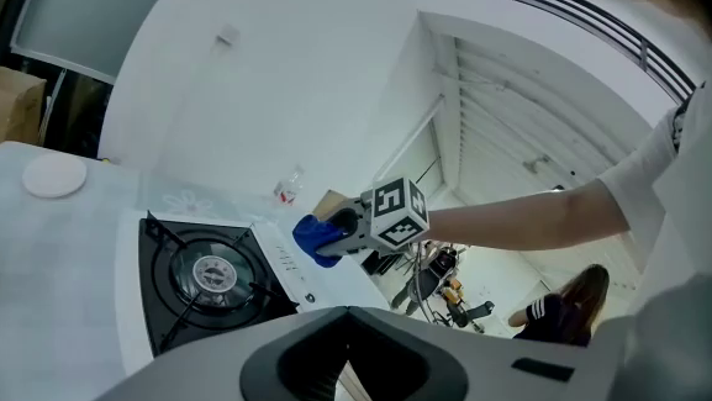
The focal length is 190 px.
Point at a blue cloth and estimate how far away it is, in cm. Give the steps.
Pixel: (311, 232)
Endpoints: (308, 253), (333, 225)
Apparent size = sqrt((333 - 308)^2 + (253 - 225)^2) = 38 px
Real size ≈ 6.8 cm
Distance from the camera = focal length * real size / apparent size = 190 * 6.8 / 38 = 34.0 cm
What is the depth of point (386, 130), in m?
1.76
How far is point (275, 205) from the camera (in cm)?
55.1
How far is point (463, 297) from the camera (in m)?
4.21
